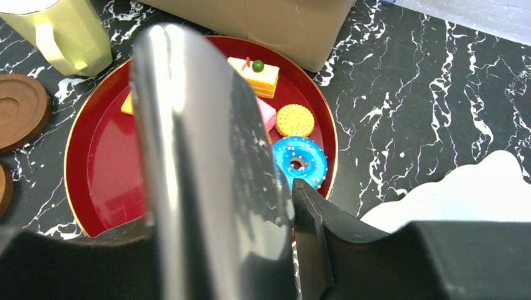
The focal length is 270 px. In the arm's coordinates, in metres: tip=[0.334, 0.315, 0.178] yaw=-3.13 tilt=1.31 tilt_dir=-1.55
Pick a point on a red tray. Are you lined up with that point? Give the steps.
Red tray: at (104, 181)
Going straight down, the gripper lands at: (258, 230)
Gap right in the picture ≈ -0.175 m
Gap up in the picture ≈ 0.053 m
Picture right, in the arm's axes = (cos(yaw), sin(yaw)) = (cos(-3.13), sin(-3.13)) = (-1.000, -0.012)
Picture up, in the arm's axes = (-sin(yaw), cos(yaw)) = (0.012, -1.000)
Move = gap right · picture right + gap up · picture up = -0.175 · (-1.000, -0.012) + 0.053 · (0.012, -1.000) = (0.176, -0.051) m
New position = tip + move = (0.334, 0.315) + (0.176, -0.051) = (0.510, 0.264) m
Length of the move = √(0.176² + (-0.051)²) = 0.183 m
Lined up (within 0.02 m)? 0.183 ≥ 0.02, so no
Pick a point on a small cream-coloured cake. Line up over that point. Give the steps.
Small cream-coloured cake: at (258, 73)
Going straight down, the gripper lands at: (258, 230)
Gap right in the picture ≈ 0.001 m
Gap up in the picture ≈ 0.175 m
Picture right, in the arm's axes = (cos(yaw), sin(yaw)) = (cos(-3.13), sin(-3.13)) = (-1.000, -0.012)
Picture up, in the arm's axes = (-sin(yaw), cos(yaw)) = (0.012, -1.000)
Move = gap right · picture right + gap up · picture up = 0.001 · (-1.000, -0.012) + 0.175 · (0.012, -1.000) = (0.001, -0.175) m
New position = tip + move = (0.334, 0.315) + (0.001, -0.175) = (0.335, 0.140) m
Length of the move = √(0.001² + (-0.175)²) = 0.175 m
Already lined up (within 0.02 m)? 0.175 ≥ 0.02, so no
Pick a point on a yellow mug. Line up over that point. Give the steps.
Yellow mug: at (59, 25)
Going straight down, the gripper lands at: (258, 230)
Gap right in the picture ≈ -0.203 m
Gap up in the picture ≈ 0.189 m
Picture right, in the arm's axes = (cos(yaw), sin(yaw)) = (cos(-3.13), sin(-3.13)) = (-1.000, -0.012)
Picture up, in the arm's axes = (-sin(yaw), cos(yaw)) = (0.012, -1.000)
Move = gap right · picture right + gap up · picture up = -0.203 · (-1.000, -0.012) + 0.189 · (0.012, -1.000) = (0.205, -0.187) m
New position = tip + move = (0.334, 0.315) + (0.205, -0.187) = (0.539, 0.128) m
Length of the move = √(0.205² + (-0.187)²) = 0.277 m
Already lined up (within 0.02 m)? 0.277 ≥ 0.02, so no
